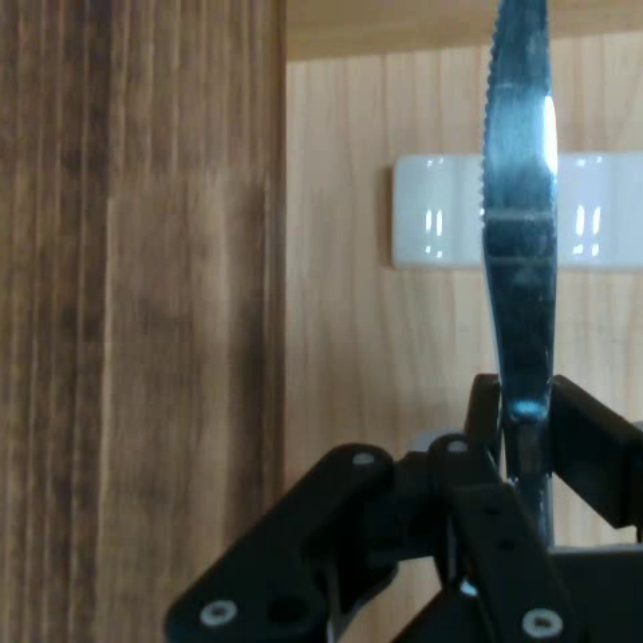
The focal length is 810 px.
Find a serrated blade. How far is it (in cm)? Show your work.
Location: (520, 201)
Edges: (486, 272), (556, 272)
Size in pixels = 556 - 486 = 70 px
Real size ≈ 1.3 cm
Distance from the camera = focal length · real size / size in pixels = 810 · 1.3 / 70 = 15.0 cm
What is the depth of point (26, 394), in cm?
23.7
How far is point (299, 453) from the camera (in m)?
0.330
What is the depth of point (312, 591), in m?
0.108
